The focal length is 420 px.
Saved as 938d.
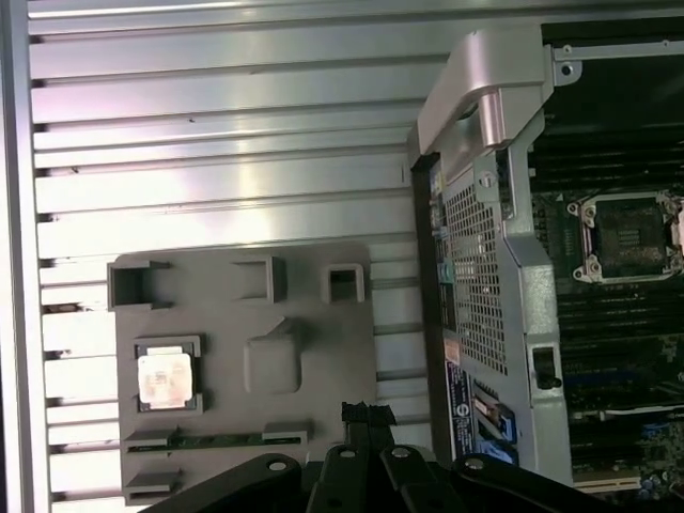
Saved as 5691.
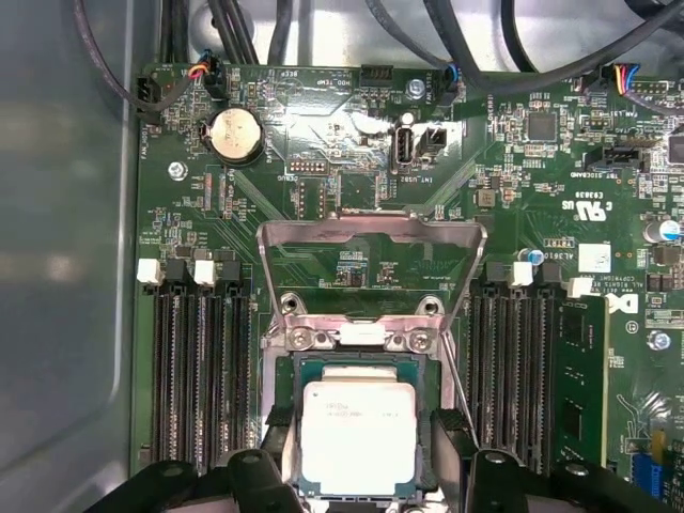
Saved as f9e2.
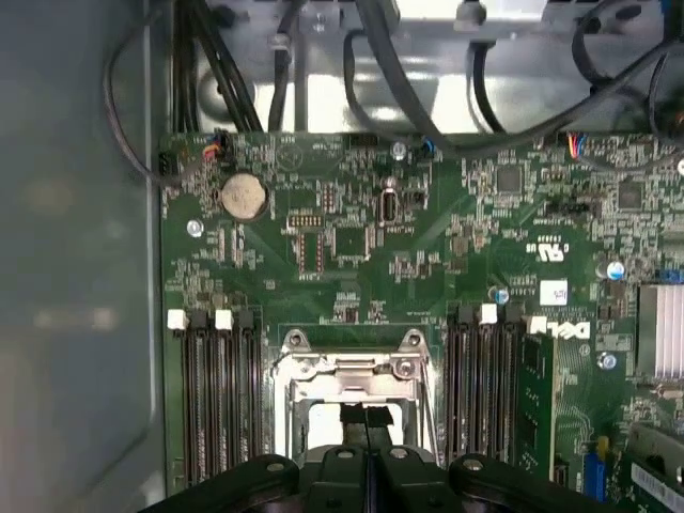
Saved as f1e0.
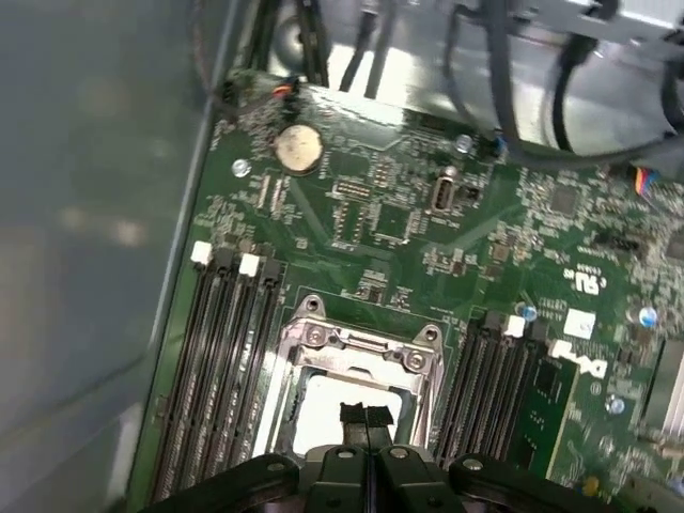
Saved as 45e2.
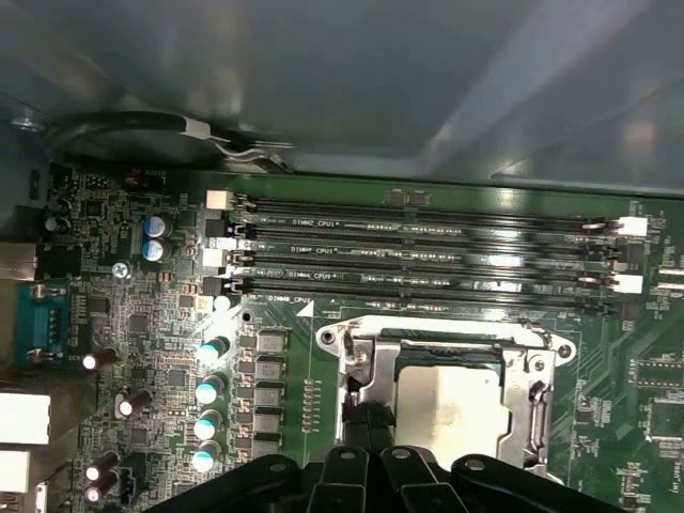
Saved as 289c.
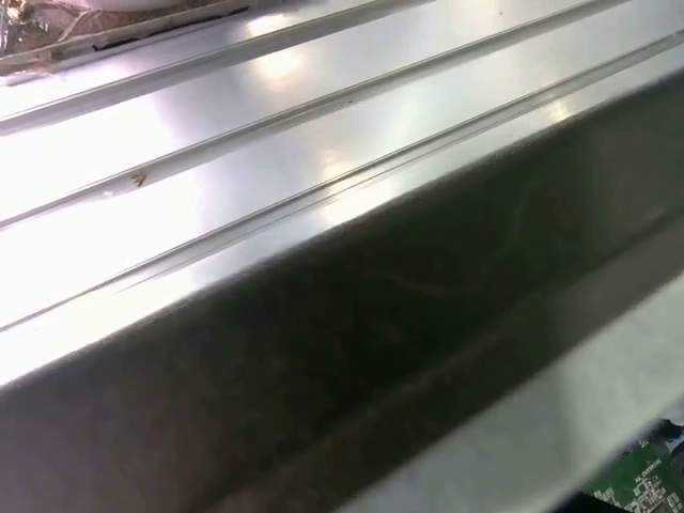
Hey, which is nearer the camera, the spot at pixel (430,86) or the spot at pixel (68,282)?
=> the spot at pixel (68,282)
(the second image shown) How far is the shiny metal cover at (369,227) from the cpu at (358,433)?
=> 79 millimeters
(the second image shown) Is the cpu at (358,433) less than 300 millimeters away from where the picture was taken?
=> yes
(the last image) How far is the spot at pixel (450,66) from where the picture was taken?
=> 235 millimeters
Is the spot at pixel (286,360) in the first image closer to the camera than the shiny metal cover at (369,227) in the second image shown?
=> no
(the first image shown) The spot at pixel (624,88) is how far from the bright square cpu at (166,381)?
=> 386 millimeters
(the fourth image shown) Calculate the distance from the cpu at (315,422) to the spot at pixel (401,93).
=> 160 millimeters
